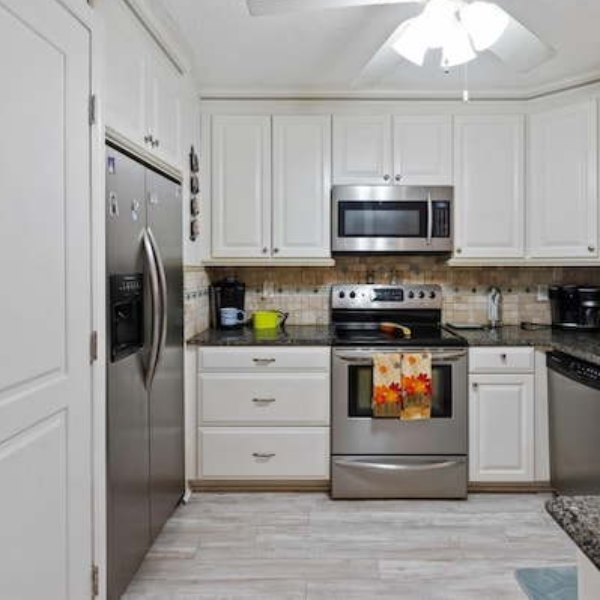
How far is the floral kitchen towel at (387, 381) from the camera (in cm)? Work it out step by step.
Edge pixels: (387, 352), (386, 418)
Real size ≈ 35.3 cm
Size in the image = √((387 − 386)² + (418 − 352)²) = 66 px
Focal length ≈ 480 px
Depth = focal length × real size ÷ size in the image = 480 × 35.3 ÷ 66 = 256.7 cm
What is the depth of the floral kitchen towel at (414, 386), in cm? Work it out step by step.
Edge pixels: (416, 352), (415, 420)
Real size ≈ 36.9 cm
Size in the image = √((416 − 415)² + (420 − 352)²) = 68 px
Depth = focal length × real size ÷ size in the image = 480 × 36.9 ÷ 68 = 260.5 cm
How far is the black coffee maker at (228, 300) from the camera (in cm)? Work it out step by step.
Edge pixels: (227, 276), (227, 329)
Real size ≈ 34.9 cm
Size in the image = 329 − 276 = 53 px
Depth = focal length × real size ÷ size in the image = 480 × 34.9 ÷ 53 = 316.1 cm
